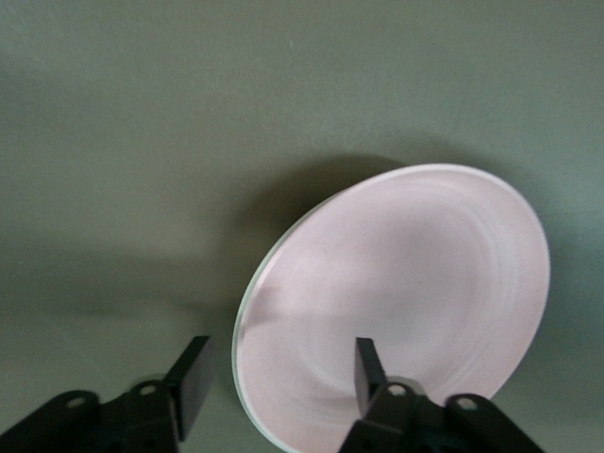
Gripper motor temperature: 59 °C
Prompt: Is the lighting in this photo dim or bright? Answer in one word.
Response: Dim

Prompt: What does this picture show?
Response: A pale pink, round, shallow dish is seen close to a robot's black gripper fingers against a plain grey-green surface.

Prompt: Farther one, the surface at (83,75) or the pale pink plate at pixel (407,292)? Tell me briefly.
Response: Farther: the pale pink plate at pixel (407,292)

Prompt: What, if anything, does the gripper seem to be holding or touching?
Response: The rim of the dish is between the open fingers, but it isn't clear whether they are touching it.

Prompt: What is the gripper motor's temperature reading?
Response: 59 °C

